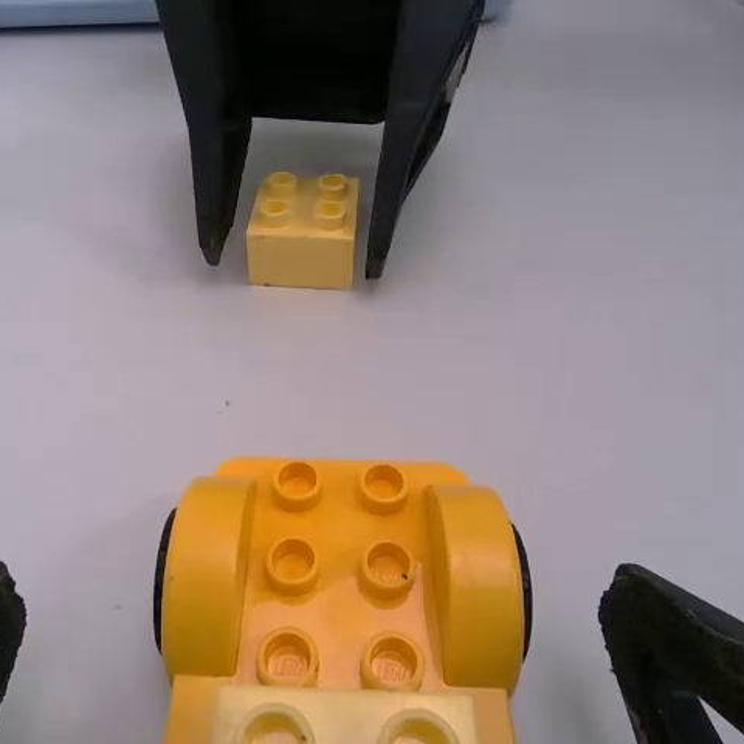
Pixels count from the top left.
> Give me the side offset to the paler yellow block at (346, 718), measured from the fingertips.
0.5cm to the right.
> Depth estimate for the paler yellow block at (346, 718), please.
7.2cm.
